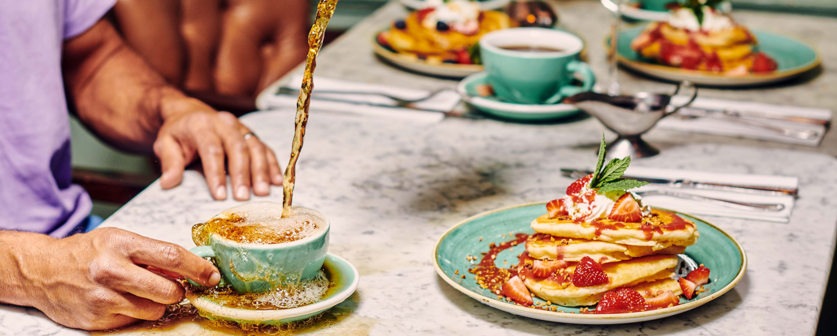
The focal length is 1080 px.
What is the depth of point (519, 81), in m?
1.264
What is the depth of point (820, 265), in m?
0.924
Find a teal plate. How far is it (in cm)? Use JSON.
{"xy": [518, 222], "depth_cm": 97.1}
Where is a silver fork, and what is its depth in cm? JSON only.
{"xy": [710, 199], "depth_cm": 102.2}
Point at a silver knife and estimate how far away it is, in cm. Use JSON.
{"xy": [701, 185], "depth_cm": 105.0}
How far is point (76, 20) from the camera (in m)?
1.187
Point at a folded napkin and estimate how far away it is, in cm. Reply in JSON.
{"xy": [365, 101], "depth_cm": 131.2}
